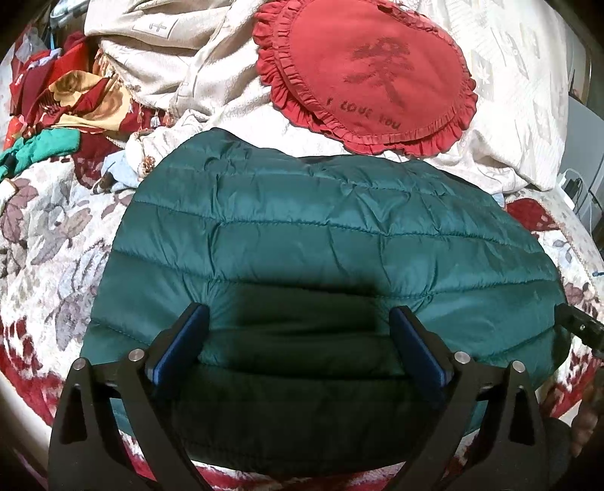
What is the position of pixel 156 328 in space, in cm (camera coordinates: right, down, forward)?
(-7.2, 4.0, 9.6)

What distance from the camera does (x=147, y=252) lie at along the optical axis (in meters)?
0.122

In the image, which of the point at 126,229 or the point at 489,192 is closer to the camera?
the point at 126,229

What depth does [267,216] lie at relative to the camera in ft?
0.440

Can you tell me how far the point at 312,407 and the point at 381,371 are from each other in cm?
3.5

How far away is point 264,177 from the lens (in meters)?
0.155

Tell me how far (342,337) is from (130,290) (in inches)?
4.60

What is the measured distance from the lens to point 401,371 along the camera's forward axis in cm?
8.6

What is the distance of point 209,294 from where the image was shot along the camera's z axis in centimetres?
10.9

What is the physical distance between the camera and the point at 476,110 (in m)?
0.336

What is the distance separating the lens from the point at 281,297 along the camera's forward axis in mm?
108

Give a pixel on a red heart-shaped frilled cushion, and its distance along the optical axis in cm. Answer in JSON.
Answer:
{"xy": [369, 76], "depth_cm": 28.4}

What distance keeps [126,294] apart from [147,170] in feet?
0.745

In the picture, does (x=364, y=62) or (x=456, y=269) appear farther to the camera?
(x=364, y=62)

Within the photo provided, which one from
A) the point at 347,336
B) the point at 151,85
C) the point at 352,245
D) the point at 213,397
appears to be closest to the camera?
the point at 213,397

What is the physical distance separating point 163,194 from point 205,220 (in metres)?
0.052

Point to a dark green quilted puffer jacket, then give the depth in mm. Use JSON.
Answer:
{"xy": [332, 242], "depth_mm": 124}

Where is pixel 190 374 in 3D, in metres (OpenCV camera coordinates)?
(-0.046, 0.053, 0.080)

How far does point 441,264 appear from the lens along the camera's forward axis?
11.4 cm
